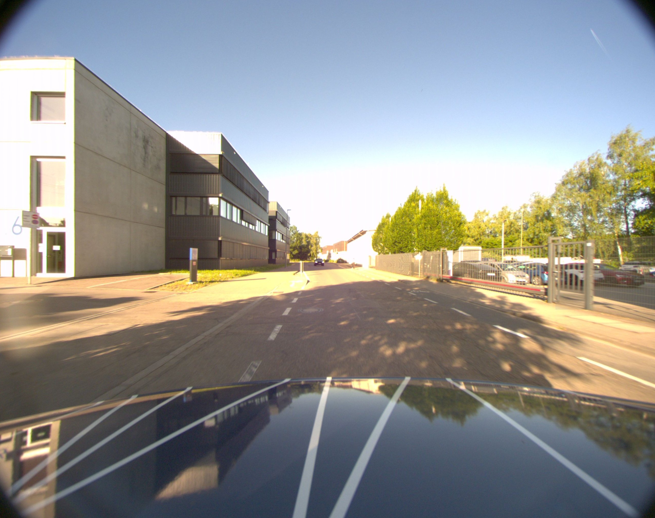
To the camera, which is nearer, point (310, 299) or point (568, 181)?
point (310, 299)

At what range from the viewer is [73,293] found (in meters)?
9.74

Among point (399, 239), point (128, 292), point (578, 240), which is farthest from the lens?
point (578, 240)

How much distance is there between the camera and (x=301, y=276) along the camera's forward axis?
2177 cm

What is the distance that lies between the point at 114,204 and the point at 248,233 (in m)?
12.6

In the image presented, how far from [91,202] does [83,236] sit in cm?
195

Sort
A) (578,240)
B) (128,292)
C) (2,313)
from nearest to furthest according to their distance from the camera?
(2,313) < (128,292) < (578,240)

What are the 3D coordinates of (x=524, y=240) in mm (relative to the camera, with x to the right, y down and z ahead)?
(38304, -3557, 45037)

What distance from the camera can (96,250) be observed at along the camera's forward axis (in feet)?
43.9

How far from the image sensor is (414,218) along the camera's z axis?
2158 centimetres

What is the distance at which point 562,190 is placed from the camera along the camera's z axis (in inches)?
1513

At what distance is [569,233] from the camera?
3800 cm

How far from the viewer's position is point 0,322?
585 cm

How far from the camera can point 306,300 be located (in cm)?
952

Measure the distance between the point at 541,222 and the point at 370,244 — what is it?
101 ft

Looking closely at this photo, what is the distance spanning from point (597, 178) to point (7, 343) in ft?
178

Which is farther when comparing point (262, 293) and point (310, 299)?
point (262, 293)

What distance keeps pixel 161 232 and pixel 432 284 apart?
67.9 ft

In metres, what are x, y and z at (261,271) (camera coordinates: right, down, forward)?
(-6.64, 1.31, 23.61)

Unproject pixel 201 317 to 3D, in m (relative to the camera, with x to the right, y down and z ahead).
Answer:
(-3.74, 1.74, 6.91)

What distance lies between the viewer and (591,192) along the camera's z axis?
34.1m

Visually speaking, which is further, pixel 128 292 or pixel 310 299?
pixel 128 292

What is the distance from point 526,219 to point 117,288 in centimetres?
6156
